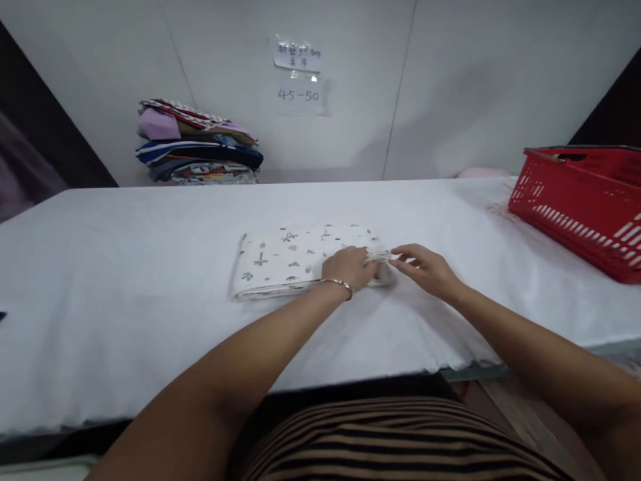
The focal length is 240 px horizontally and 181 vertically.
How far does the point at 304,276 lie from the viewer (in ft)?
1.48

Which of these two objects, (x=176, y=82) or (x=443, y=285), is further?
(x=176, y=82)

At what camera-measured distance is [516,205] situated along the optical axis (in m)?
0.69

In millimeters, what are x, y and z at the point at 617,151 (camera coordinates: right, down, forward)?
(849, -335, 607)

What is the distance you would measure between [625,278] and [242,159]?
49.48 inches

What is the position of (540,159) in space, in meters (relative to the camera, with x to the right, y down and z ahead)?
(0.566, -0.277, 0.561)

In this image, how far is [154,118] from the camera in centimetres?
89.3

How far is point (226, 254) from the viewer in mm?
534

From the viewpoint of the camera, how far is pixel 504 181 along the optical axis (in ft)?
3.09

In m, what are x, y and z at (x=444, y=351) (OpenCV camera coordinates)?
(0.188, 0.221, 0.366)

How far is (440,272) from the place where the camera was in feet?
1.19

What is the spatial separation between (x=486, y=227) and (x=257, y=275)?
63.8cm

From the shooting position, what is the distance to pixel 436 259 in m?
0.38

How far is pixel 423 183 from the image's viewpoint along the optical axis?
95.0 cm

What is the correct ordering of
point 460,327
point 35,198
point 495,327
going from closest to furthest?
point 495,327 < point 460,327 < point 35,198

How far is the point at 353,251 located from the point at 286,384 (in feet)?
0.88

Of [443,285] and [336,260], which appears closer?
[443,285]

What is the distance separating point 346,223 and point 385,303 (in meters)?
0.28

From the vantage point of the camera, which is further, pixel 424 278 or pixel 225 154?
pixel 225 154

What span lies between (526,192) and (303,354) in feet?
2.58

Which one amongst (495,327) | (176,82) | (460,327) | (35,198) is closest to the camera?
(495,327)

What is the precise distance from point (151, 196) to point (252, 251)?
0.61 meters

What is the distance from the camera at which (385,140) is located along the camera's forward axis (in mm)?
1370
